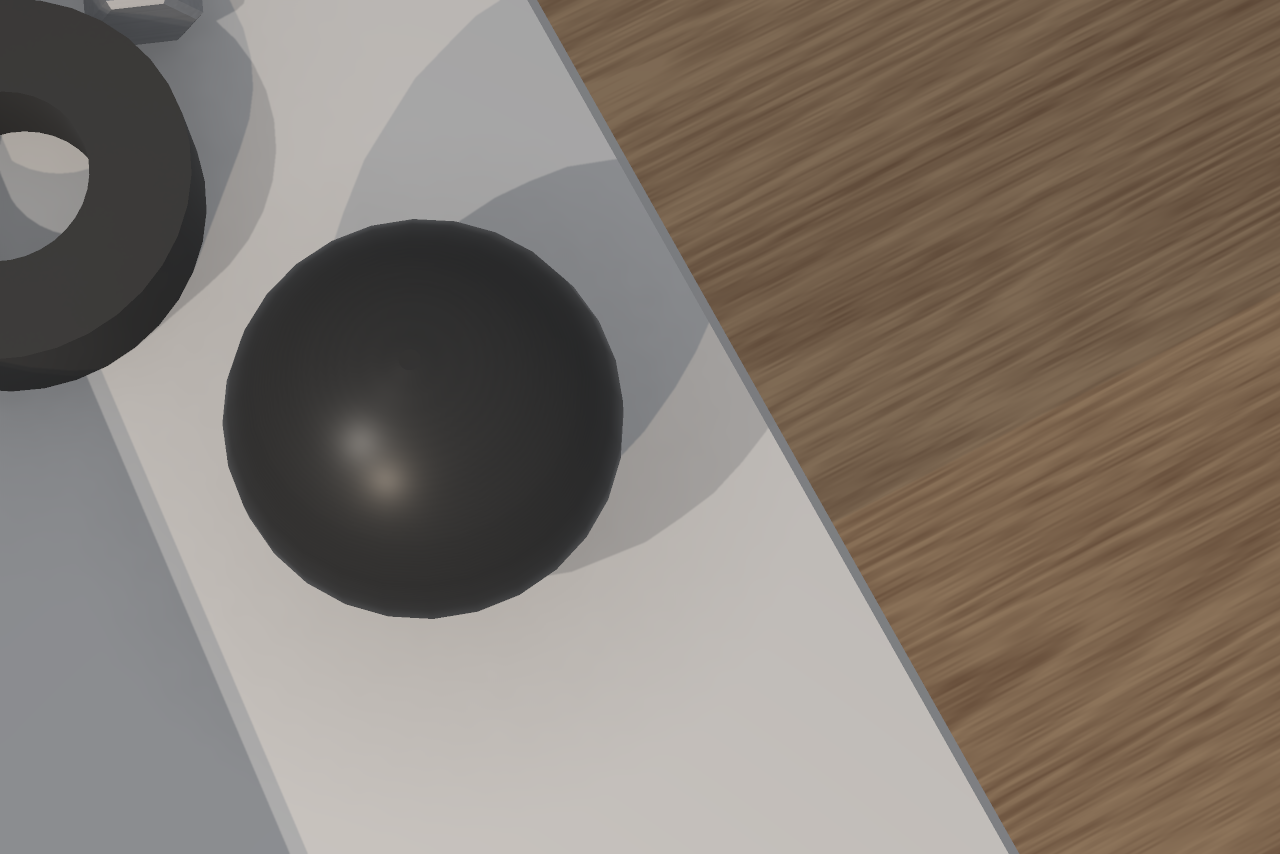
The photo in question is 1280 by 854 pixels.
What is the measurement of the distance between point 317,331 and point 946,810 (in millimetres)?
138

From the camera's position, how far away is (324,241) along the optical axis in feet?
1.765

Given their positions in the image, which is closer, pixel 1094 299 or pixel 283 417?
pixel 283 417

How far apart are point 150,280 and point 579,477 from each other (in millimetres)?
92

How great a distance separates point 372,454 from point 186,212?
0.268 ft

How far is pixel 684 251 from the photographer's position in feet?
4.947

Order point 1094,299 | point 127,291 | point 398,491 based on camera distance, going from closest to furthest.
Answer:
point 398,491 < point 127,291 < point 1094,299

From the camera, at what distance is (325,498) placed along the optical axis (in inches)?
18.34

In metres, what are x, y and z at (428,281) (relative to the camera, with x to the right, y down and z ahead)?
(-0.034, -0.023, 0.469)

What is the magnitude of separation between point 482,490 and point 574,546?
0.030m

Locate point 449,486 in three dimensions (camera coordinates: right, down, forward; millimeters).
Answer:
(-30, 9, 463)

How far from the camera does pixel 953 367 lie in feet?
4.891

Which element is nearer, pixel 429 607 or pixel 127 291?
pixel 429 607

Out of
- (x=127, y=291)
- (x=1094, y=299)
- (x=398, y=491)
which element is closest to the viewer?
(x=398, y=491)

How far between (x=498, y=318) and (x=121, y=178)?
0.091 meters

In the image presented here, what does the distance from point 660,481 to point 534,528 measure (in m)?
0.057

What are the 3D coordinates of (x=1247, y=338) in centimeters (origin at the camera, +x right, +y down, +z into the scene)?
(30.8, -4.5, 149.5)

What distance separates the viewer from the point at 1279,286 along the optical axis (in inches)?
59.17

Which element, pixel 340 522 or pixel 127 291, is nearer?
pixel 340 522

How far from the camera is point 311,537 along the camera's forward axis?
0.472 m

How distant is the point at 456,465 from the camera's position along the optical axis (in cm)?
46.2

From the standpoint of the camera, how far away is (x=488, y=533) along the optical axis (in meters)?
0.468

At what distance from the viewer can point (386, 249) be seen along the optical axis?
0.475m
